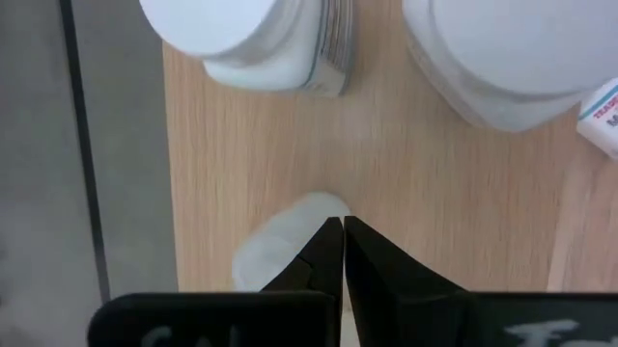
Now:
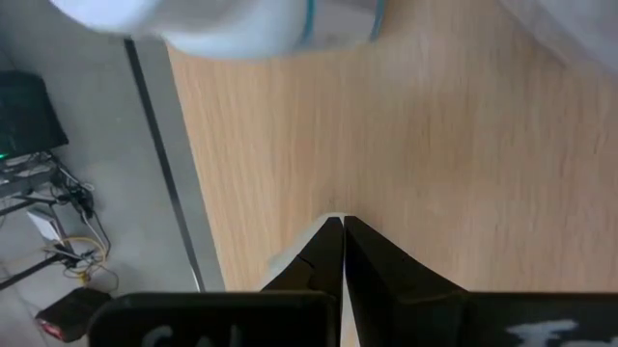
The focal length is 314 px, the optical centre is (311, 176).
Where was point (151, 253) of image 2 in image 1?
[55, 313]
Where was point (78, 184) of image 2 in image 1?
out of view
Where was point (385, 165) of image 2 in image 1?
[345, 191]
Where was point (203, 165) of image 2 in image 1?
[179, 187]
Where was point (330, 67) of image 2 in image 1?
[306, 111]
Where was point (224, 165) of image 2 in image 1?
[201, 188]
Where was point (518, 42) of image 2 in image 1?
[438, 106]
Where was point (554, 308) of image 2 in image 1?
on the gripper
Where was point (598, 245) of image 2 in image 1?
[496, 254]
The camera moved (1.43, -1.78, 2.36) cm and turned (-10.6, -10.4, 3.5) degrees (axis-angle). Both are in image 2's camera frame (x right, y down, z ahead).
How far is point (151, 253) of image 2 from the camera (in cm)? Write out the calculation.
In image 1: (55, 313)
Lens distortion: small
Without the rotation = (55, 313) rotated by (10.6, 10.4, -3.5) degrees = (155, 248)
Disparity in y = 248 - 253 = -5 px, too small to triangulate
Depth by eye ≈ 212.2 cm
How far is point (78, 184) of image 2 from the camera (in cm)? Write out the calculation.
In image 1: out of view, so can't triangulate
Depth by eye ≈ 220.0 cm
